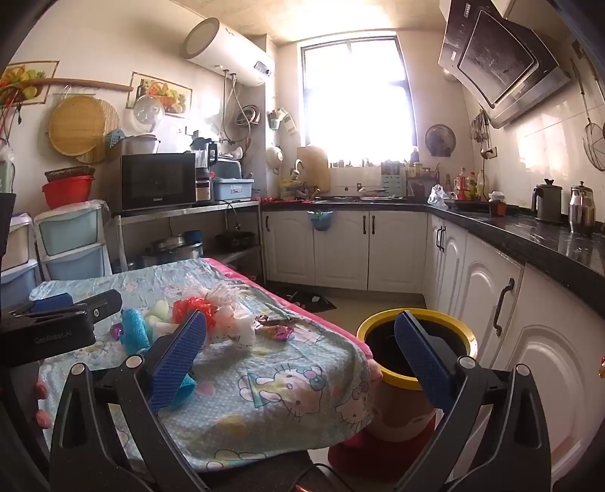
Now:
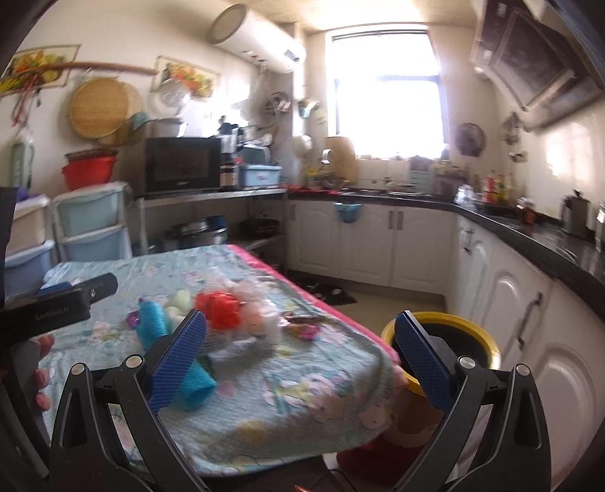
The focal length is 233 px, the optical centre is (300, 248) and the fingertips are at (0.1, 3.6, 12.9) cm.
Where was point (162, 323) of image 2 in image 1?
[143, 331]
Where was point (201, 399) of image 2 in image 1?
[183, 399]
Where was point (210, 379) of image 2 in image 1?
[191, 379]
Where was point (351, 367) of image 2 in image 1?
[324, 362]
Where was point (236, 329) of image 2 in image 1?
[211, 331]
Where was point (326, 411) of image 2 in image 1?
[302, 404]
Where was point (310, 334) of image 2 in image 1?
[283, 334]
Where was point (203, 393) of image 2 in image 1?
[184, 393]
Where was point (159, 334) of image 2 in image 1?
[141, 339]
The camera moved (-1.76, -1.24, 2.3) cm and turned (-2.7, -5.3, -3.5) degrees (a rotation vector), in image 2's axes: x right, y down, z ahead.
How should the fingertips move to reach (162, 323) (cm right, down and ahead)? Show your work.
Match in image 1: (143, 331)
Lens distortion: too large to triangulate
Depth: about 25.7 cm
Right of the camera: about -18.4 cm
Down from the camera: about 10.0 cm
From the fingertips = (right, down, depth) - fingertips = (-18.4, 10.0, 25.7) - (0.1, 3.6, 12.9) = (-18.5, 6.4, 12.8) cm
Between the fingers? no
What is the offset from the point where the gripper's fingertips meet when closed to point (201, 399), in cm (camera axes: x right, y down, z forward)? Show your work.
Match in image 1: (183, 399)
Lens distortion: significant, but it mostly cancels in the depth
Without the rotation = (183, 399) rotated by (2.7, 5.3, 3.5) degrees = (204, 372)
Shift in y = 372 - 399 = -27 px
Pixels from centre = 372 - 248 = 124 px
Depth = (focal length * move down - pixels from centre * move ahead) / shift = (233 * (-1.24) - 124 * 2.3) / (-27) = (-288.92 - 285.2) / (-27) = -574.12 / (-27) = 21.3 cm
Right of the camera: about -11.7 cm
Down from the camera: about 17.9 cm
From the fingertips = (right, down, depth) - fingertips = (-11.7, 17.9, 21.3) - (0.1, 3.6, 12.9) = (-11.8, 14.3, 8.4) cm
Between the fingers? no
